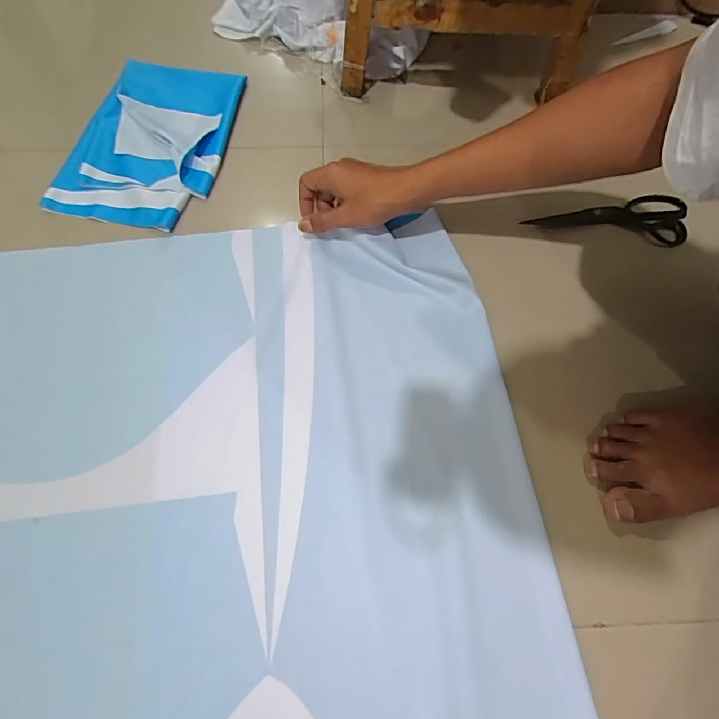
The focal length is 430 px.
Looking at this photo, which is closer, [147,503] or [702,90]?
[702,90]

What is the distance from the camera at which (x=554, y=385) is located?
477mm

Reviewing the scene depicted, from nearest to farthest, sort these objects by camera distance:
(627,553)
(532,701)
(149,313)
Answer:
(532,701) → (627,553) → (149,313)

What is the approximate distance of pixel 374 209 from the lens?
474 millimetres

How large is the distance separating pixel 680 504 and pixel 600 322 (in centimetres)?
20.9

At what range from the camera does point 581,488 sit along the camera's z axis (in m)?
0.43

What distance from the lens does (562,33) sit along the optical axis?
1.792 ft

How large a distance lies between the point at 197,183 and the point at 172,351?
0.762ft

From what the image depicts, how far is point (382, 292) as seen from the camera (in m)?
0.52

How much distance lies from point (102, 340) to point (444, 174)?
1.380 ft

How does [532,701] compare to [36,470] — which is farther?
[36,470]

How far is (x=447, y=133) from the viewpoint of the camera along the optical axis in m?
0.63

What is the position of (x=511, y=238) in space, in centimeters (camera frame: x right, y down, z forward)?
(19.6, -15.6, 55.0)

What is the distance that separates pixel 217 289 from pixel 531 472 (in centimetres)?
40.7

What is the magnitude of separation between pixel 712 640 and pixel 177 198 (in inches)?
29.05

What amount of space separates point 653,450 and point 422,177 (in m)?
0.36

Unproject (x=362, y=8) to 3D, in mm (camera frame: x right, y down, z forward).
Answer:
(3, -445, 541)

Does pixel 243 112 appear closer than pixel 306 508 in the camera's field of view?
No

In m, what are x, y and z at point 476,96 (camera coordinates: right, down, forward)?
(0.179, -0.399, 0.649)

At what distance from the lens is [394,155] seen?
61.9 cm

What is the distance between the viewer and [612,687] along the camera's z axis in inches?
14.66

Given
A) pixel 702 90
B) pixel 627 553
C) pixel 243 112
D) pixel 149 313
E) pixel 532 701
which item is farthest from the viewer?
pixel 243 112

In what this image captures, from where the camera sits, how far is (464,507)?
42.0 cm
